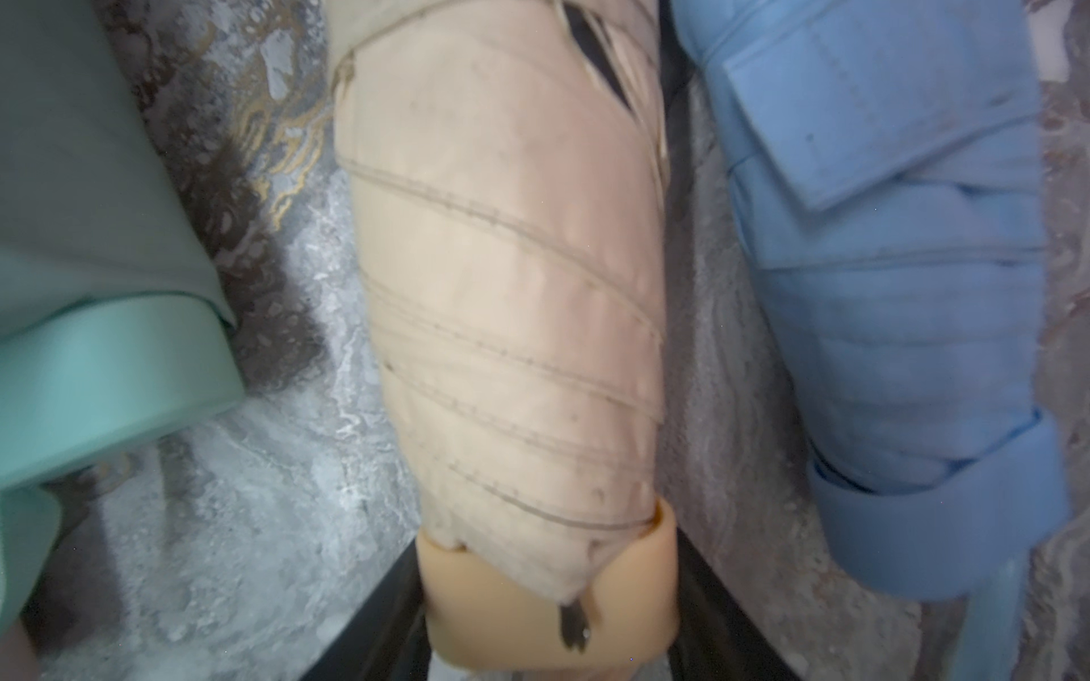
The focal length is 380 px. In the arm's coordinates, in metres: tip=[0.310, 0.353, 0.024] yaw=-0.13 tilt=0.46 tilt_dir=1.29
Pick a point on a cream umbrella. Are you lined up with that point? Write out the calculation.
Cream umbrella: at (514, 281)
Going straight down, the gripper lands at: (547, 552)
Error right in the image ≈ -0.009 m
Error up in the image ≈ 0.057 m
Image right, in the arm's axes = (cos(yaw), sin(yaw)) = (cos(-0.13), sin(-0.13)) = (0.992, -0.130)
Image up, in the arm's axes = (-sin(yaw), cos(yaw)) = (0.130, 0.992)
Move = error right × image right + error up × image up = -0.009 × (0.992, -0.130) + 0.057 × (0.130, 0.992) = (-0.002, 0.058) m
Goal = tip + move = (0.310, 0.353) + (-0.002, 0.058) = (0.308, 0.411) m
Distance to move = √((-0.002)² + 0.058²) = 0.058 m
Lined up (within 0.02 m)? 0.058 ≥ 0.02, so no
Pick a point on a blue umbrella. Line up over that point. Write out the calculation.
Blue umbrella: at (885, 266)
Going straight down, the gripper lands at: (547, 552)
Error right in the image ≈ 0.054 m
Error up in the image ≈ 0.062 m
Image right, in the arm's axes = (cos(yaw), sin(yaw)) = (cos(-0.13), sin(-0.13)) = (0.992, -0.130)
Image up, in the arm's axes = (-sin(yaw), cos(yaw)) = (0.130, 0.992)
Move = error right × image right + error up × image up = 0.054 × (0.992, -0.130) + 0.062 × (0.130, 0.992) = (0.062, 0.054) m
Goal = tip + move = (0.310, 0.353) + (0.062, 0.054) = (0.372, 0.407) m
Distance to move = √(0.062² + 0.054²) = 0.082 m
Lined up before the move (within 0.02 m)? 0.082 ≥ 0.02, so no
